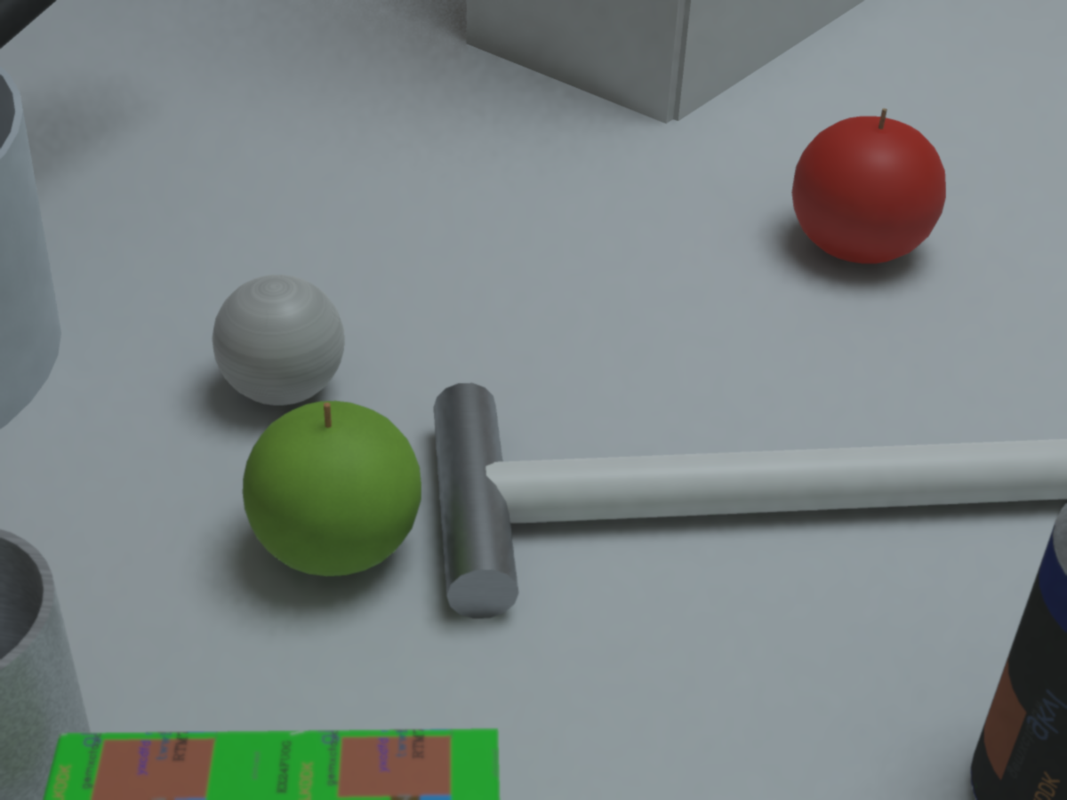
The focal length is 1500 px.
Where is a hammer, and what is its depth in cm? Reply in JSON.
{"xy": [689, 487], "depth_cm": 59.9}
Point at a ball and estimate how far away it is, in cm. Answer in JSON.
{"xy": [278, 340], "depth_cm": 62.4}
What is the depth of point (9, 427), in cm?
64.5
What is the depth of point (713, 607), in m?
0.577
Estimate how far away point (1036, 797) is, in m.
0.474
